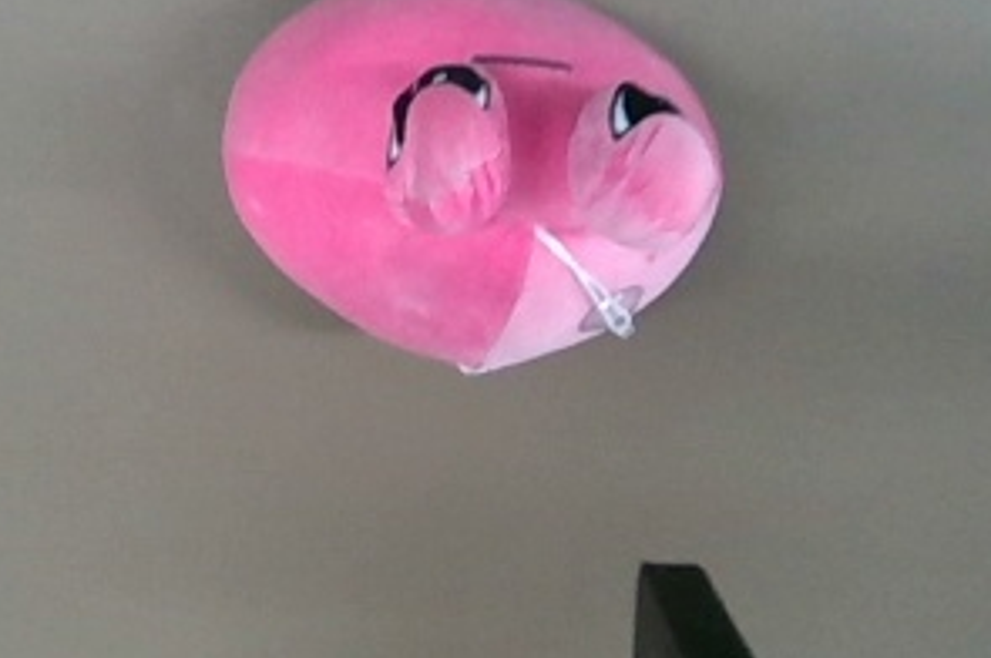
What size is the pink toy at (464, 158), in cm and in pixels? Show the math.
Physical size ≈ 17.2 cm
Opposite edges: (276, 33), (661, 290)
Size in pixels = √((661 − 276)² + (290 − 33)²) = 463 px
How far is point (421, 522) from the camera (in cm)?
60.8
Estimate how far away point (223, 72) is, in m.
0.571
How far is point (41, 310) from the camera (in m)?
0.587
